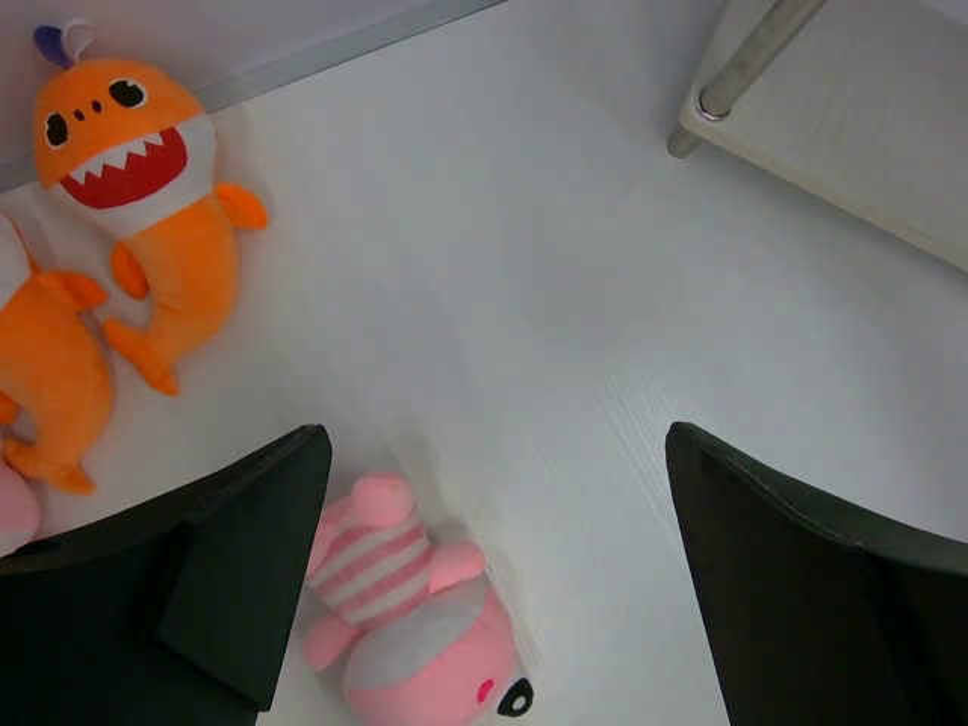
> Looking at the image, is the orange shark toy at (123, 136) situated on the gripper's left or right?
left
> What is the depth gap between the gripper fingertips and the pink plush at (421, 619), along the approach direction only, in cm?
3.6 cm
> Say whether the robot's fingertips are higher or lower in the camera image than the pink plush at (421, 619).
higher
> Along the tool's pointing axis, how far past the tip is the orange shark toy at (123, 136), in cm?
26.9 cm
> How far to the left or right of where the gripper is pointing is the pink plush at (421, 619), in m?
left by 0.046 m
